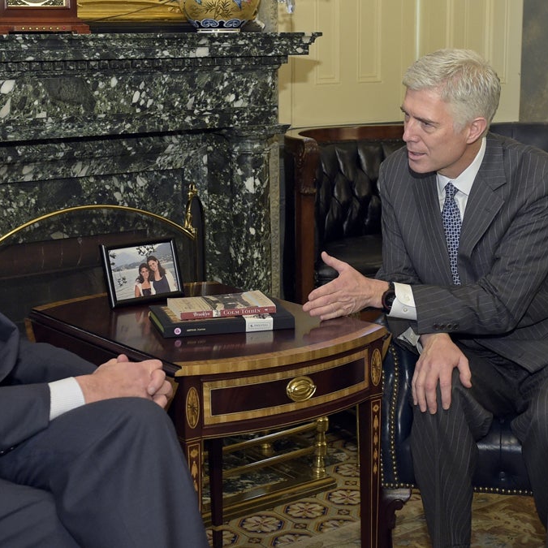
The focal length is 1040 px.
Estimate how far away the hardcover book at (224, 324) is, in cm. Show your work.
Opposite edges: (151, 322), (294, 319)
True span ~ 35.3 cm
Span in the image = sqrt((294 - 151)**2 + (322 - 319)**2) = 143 px
Depth = focal length * true span / span in the image = 1040 * 35.3 / 143 = 256.7 cm
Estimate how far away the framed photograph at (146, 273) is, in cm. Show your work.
Opposite edges: (104, 277), (178, 266)
True span ~ 20.9 cm
Span in the image = sqrt((178 - 104)**2 + (277 - 266)**2) = 75 px
Depth = focal length * true span / span in the image = 1040 * 20.9 / 75 = 289.8 cm
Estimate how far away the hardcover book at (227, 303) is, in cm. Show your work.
Opposite edges: (170, 310), (272, 301)
True span ~ 26.0 cm
Span in the image = sqrt((272 - 170)**2 + (310 - 301)**2) = 102 px
Depth = focal length * true span / span in the image = 1040 * 26.0 / 102 = 265.1 cm
